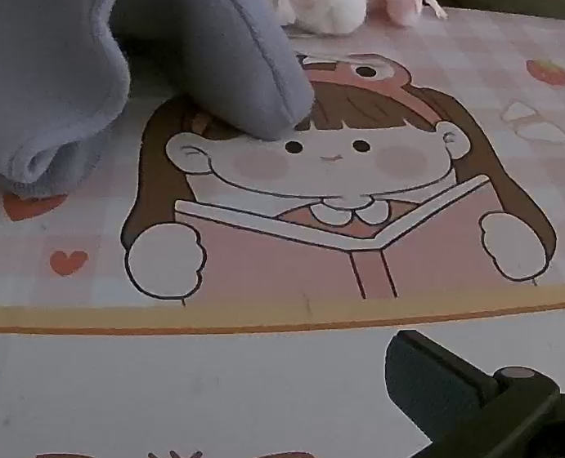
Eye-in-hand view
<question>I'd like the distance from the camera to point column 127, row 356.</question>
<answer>0.218 meters.</answer>
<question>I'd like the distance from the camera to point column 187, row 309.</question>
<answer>0.236 meters.</answer>
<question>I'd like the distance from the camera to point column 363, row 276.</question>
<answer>0.255 meters.</answer>
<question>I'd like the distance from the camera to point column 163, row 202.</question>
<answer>0.283 meters.</answer>
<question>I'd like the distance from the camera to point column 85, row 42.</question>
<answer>0.238 meters.</answer>
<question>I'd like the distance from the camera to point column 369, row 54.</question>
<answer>0.409 meters.</answer>
